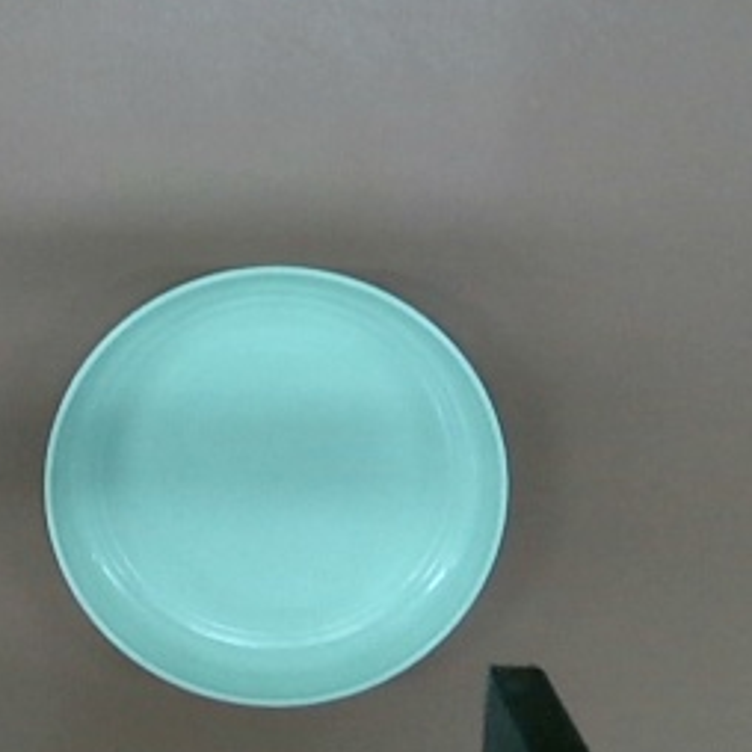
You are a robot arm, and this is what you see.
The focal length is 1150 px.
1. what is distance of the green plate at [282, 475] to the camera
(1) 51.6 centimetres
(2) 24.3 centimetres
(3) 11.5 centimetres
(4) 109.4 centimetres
1
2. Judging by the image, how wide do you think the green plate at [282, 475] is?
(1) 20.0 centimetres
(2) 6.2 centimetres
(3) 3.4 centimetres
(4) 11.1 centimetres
1
